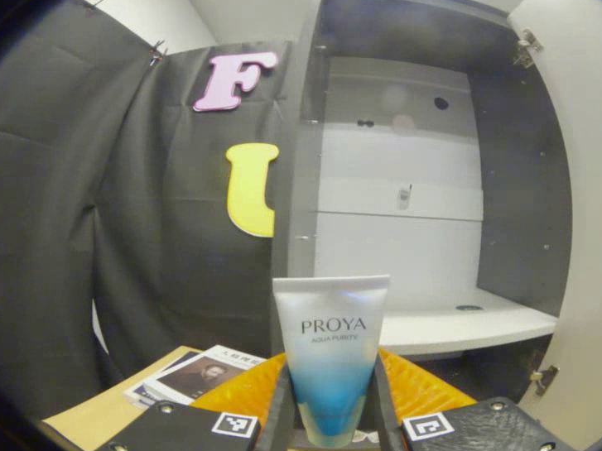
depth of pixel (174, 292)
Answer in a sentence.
That's 783 mm.
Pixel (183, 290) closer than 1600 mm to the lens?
Yes.
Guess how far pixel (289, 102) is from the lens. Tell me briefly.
About 244 mm.
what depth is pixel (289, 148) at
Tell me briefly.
Maybe 244 mm.
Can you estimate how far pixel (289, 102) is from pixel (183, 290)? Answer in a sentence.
I get 763 mm.
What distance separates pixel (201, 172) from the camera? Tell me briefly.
About 823 mm.
